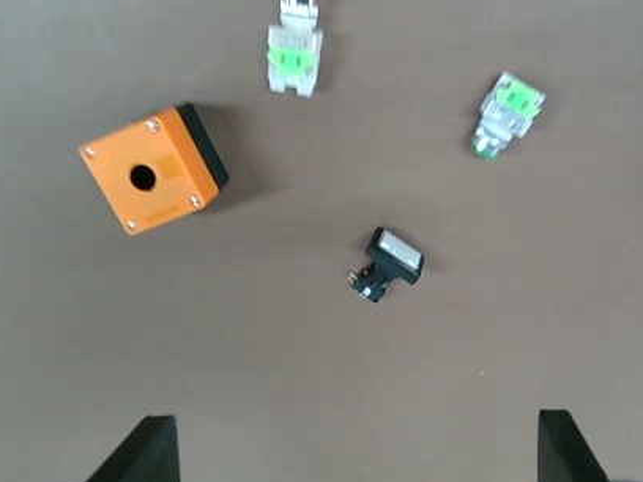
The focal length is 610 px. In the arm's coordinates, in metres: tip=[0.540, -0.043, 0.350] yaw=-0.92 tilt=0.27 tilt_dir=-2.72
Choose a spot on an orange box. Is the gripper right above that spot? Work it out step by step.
Orange box: pixel (159, 172)
Where the gripper would land: (413, 120)
Gap right in the picture ≈ -0.190 m
Gap up in the picture ≈ -0.023 m
Picture right, in the arm's axes = (cos(yaw), sin(yaw)) = (cos(-0.92), sin(-0.92)) = (0.606, -0.796)
Picture up, in the arm's axes = (-sin(yaw), cos(yaw)) = (0.796, 0.606)
Move = gap right * picture right + gap up * picture up = -0.190 * (0.606, -0.796) + (-0.023) * (0.796, 0.606) = (-0.133, 0.137) m
New position = tip + move = (0.540, -0.043) + (-0.133, 0.137) = (0.407, 0.094) m
Distance to move = sqrt((-0.133)^2 + 0.137^2) = 0.191 m
Lined up (within 0.02 m)? 0.191 >= 0.02, so no
